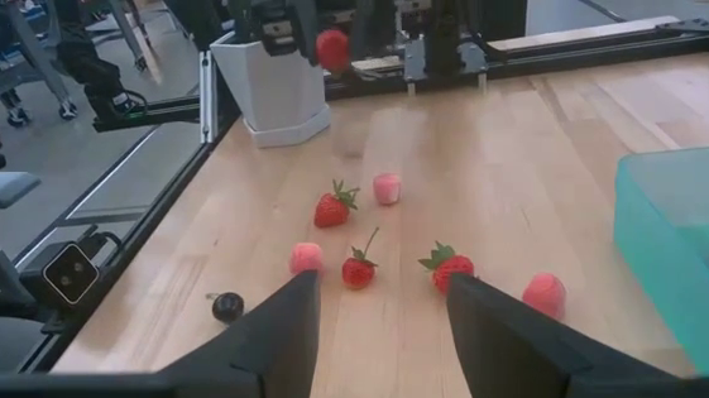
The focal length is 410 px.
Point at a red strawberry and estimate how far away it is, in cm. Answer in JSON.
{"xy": [335, 202], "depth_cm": 40.7}
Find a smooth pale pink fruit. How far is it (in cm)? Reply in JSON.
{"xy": [544, 296], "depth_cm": 27.7}
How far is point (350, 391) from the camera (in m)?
0.269
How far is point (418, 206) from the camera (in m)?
0.416
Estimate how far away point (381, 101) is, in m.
0.647
